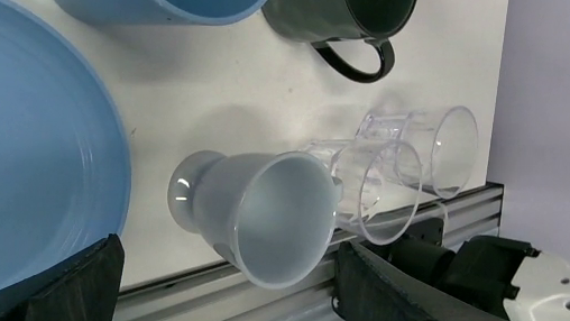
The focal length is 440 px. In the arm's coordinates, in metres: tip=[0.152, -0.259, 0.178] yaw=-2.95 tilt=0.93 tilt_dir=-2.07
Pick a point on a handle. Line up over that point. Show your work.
Handle: at (384, 47)
Going straight down, the gripper lands at: (67, 180)
Error right in the image: about 0.208 m
Error up in the image: about 0.089 m
Image right, in the arm's axes = (cos(yaw), sin(yaw)) = (cos(-2.95), sin(-2.95)) = (-0.982, -0.190)
Image up, in the arm's axes = (-sin(yaw), cos(yaw)) = (0.190, -0.982)
Move = error right * image right + error up * image up = 0.208 * (-0.982, -0.190) + 0.089 * (0.190, -0.982) = (-0.187, -0.127) m
New position = tip + move = (0.152, -0.259) + (-0.187, -0.127) = (-0.035, -0.386) m
Distance to move = sqrt((-0.187)^2 + (-0.127)^2) = 0.226 m
Already lined up (within 0.02 m)? 0.226 >= 0.02, so no
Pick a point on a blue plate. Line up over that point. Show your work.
Blue plate: at (9, 167)
Going straight down, the gripper lands at: (67, 180)
Error right in the image: about -0.032 m
Error up in the image: about 0.010 m
Image right, in the arm's axes = (cos(yaw), sin(yaw)) = (cos(-2.95), sin(-2.95)) = (-0.982, -0.190)
Image up, in the arm's axes = (-sin(yaw), cos(yaw)) = (0.190, -0.982)
Move = error right * image right + error up * image up = -0.032 * (-0.982, -0.190) + 0.010 * (0.190, -0.982) = (0.033, -0.004) m
New position = tip + move = (0.152, -0.259) + (0.033, -0.004) = (0.185, -0.263) m
Distance to move = sqrt(0.033^2 + (-0.004)^2) = 0.033 m
Already lined up (within 0.02 m)? 0.033 >= 0.02, so no
